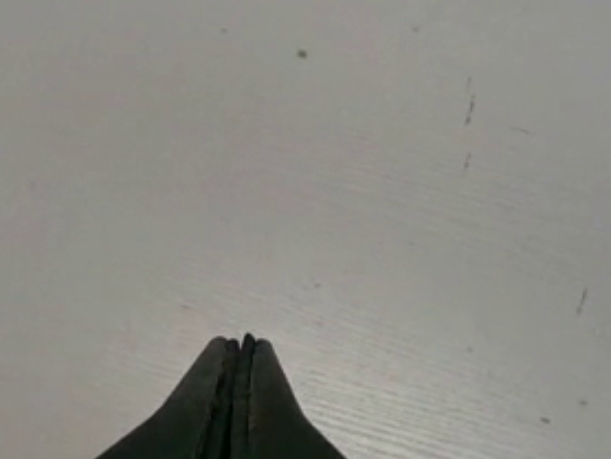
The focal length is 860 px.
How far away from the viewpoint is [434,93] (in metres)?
0.53

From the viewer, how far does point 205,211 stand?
0.51 meters

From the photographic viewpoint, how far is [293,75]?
546 mm

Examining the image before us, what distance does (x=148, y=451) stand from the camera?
0.09 metres

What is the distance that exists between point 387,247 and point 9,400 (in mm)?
227

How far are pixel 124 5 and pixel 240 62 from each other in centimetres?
9.7

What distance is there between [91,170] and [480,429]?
0.28 metres

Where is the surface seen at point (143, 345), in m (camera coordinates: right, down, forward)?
(-0.090, 0.065, 0.474)

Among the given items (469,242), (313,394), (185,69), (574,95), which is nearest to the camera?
(313,394)

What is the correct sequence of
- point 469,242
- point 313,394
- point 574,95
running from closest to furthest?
1. point 313,394
2. point 469,242
3. point 574,95

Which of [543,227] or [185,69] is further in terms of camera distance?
[185,69]

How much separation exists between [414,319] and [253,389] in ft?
1.18

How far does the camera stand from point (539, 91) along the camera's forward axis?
0.53 metres

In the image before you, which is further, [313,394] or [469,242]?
[469,242]

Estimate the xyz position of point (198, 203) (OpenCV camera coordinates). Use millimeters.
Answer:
(-63, -15, 511)

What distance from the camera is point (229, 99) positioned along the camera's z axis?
54.2 centimetres

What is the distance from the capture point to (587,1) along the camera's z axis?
552 millimetres

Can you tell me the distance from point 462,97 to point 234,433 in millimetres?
452

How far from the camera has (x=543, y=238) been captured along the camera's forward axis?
0.48 m

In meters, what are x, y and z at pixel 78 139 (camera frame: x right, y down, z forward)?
(-0.143, -0.056, 0.539)

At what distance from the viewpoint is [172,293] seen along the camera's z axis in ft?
1.60

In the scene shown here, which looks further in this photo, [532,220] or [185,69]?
[185,69]

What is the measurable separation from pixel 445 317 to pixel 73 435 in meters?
0.21
